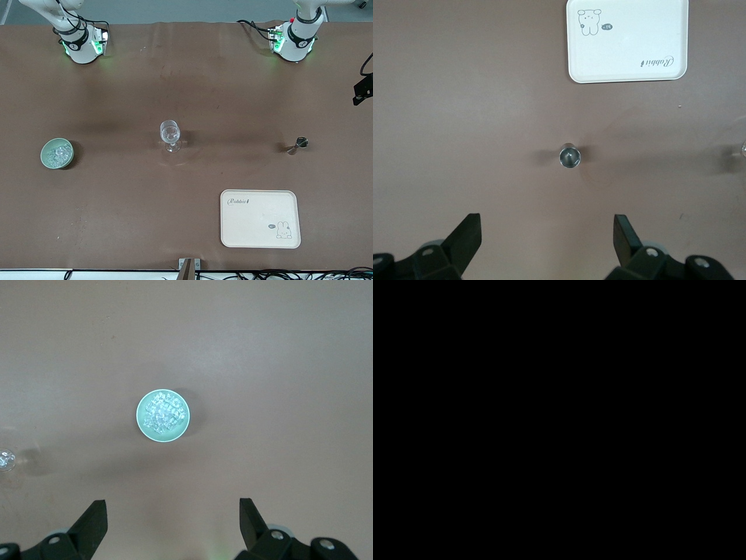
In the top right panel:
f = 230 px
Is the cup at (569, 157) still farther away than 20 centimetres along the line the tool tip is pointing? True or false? True
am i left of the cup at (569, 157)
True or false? True
